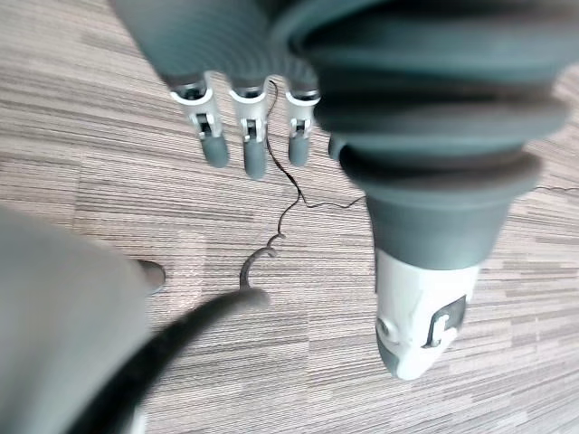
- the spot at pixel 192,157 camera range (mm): 612
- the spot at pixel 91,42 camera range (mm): 555
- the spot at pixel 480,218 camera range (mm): 71
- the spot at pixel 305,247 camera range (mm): 697
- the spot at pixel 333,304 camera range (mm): 712
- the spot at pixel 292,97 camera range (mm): 136
